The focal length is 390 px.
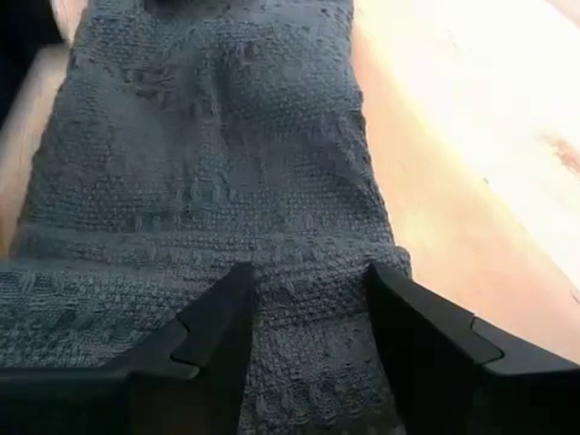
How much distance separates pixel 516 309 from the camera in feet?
0.370

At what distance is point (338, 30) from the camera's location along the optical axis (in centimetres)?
15.2

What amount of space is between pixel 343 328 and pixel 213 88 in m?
0.092

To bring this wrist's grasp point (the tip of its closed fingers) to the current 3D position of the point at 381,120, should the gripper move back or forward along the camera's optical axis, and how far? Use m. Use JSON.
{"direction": "forward", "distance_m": 0.033}

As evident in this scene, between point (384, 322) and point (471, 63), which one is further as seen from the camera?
point (471, 63)

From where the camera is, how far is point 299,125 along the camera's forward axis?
13.0 centimetres

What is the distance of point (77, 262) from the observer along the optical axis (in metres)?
0.106

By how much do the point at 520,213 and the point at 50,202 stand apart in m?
0.147

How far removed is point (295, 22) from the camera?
5.93 inches

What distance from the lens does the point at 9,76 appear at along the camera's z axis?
0.141 m

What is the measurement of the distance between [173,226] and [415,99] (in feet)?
0.329

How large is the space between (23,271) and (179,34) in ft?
0.334

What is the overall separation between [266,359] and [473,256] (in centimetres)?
6.9

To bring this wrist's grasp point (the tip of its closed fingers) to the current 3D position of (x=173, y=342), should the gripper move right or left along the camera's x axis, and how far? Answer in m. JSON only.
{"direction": "left", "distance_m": 0.026}

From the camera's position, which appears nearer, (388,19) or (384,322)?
(384,322)

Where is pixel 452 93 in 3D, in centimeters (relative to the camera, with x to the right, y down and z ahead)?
(6.2, -4.8, 15.2)

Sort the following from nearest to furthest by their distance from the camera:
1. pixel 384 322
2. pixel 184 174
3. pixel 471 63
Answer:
pixel 384 322 < pixel 184 174 < pixel 471 63

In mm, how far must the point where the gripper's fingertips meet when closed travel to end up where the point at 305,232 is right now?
16

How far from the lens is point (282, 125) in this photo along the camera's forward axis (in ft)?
0.428

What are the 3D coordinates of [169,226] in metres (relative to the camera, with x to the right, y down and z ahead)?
(-0.035, 0.003, 0.114)

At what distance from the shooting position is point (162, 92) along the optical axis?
5.46 inches

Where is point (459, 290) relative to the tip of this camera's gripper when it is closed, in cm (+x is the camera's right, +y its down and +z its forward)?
(4.2, 0.2, 0.5)

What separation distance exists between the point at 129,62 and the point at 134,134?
0.114 ft

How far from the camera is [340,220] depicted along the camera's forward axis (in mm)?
118

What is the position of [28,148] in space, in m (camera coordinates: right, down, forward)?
(-0.088, -0.023, 0.128)

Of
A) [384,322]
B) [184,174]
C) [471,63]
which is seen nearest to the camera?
[384,322]

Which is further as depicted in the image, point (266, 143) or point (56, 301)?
point (266, 143)
